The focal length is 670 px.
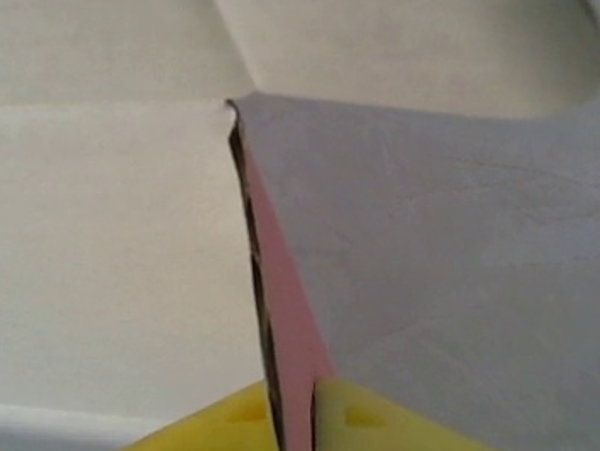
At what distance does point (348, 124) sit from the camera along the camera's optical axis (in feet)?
0.769

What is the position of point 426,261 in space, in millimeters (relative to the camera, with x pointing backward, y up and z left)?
(-208, -11, -39)

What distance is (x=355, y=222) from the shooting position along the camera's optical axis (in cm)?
21.8

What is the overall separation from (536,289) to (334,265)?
61 mm

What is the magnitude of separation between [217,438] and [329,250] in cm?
14.0

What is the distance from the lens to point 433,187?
0.718 ft

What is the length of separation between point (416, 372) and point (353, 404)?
4.49 inches

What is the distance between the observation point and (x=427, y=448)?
2.92 inches

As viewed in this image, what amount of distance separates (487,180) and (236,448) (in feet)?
0.532

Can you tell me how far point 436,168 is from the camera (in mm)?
221

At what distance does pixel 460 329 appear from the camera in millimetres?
198

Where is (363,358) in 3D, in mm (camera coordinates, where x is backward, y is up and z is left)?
(-199, -38, -19)

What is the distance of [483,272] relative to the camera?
0.204 metres

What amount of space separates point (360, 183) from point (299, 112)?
0.123 feet

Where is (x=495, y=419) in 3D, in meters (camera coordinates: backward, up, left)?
(-0.186, -0.052, -0.053)

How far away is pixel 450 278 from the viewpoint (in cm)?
20.5

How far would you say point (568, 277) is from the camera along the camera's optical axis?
0.655 feet
